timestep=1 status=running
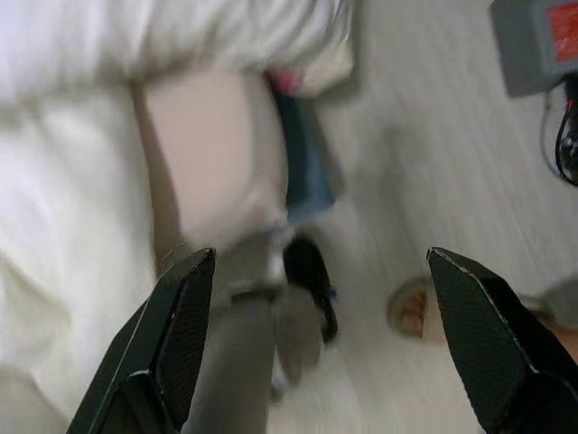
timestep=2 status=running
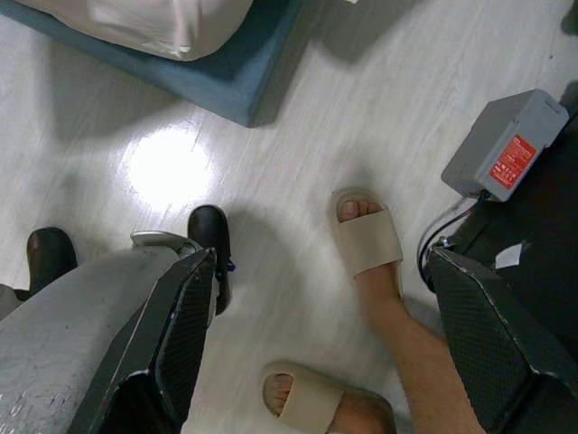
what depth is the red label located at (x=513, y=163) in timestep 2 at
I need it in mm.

605 mm.

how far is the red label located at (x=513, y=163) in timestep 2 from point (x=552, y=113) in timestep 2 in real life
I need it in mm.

105 mm.

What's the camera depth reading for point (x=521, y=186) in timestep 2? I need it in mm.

606 mm.

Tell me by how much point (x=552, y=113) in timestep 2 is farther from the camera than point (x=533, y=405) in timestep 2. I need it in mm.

537 mm.

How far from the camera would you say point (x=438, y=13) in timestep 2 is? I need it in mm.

703 mm.

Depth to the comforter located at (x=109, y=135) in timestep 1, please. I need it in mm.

269 mm.

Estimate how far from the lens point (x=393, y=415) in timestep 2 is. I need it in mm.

760 mm.

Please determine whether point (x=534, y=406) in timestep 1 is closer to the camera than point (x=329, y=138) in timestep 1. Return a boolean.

True

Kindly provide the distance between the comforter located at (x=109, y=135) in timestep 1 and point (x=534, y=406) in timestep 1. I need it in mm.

282 mm.

